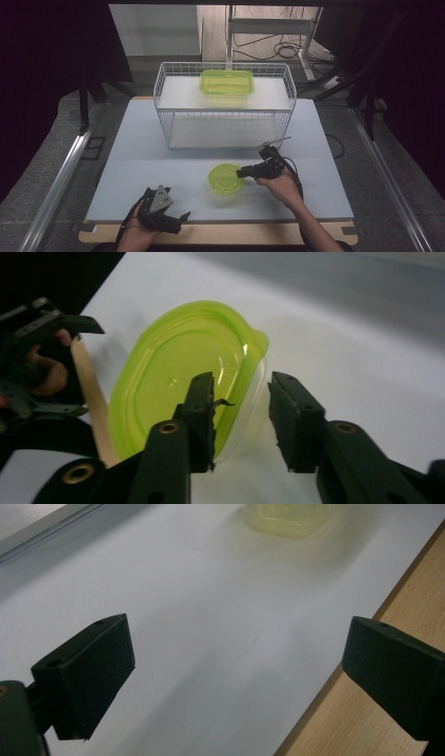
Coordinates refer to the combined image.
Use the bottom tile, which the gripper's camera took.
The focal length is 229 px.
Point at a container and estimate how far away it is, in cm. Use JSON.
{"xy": [293, 520], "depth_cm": 19.3}
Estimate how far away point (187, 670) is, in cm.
13.3
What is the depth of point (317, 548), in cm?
17.5
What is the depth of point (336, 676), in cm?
14.1
